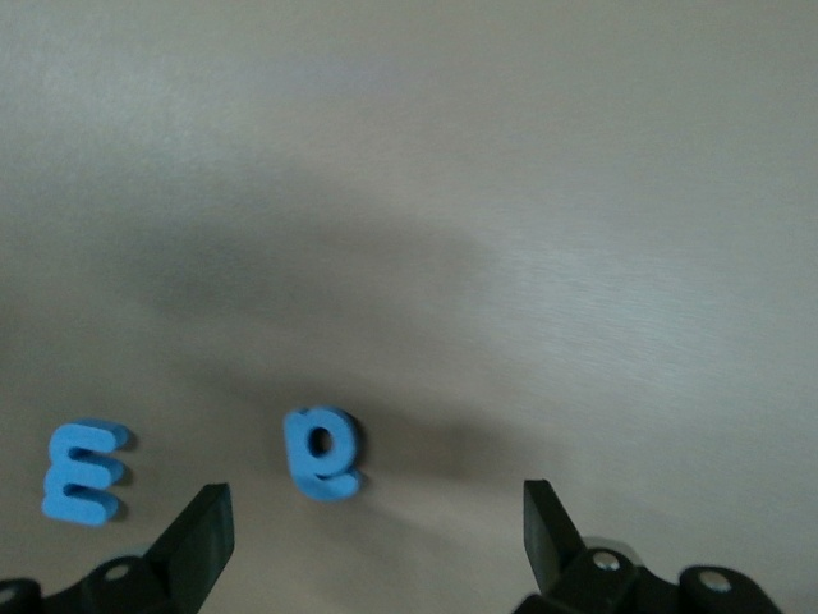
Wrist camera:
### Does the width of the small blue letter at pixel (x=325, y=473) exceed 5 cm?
no

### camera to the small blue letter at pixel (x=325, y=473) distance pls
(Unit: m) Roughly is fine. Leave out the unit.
0.18

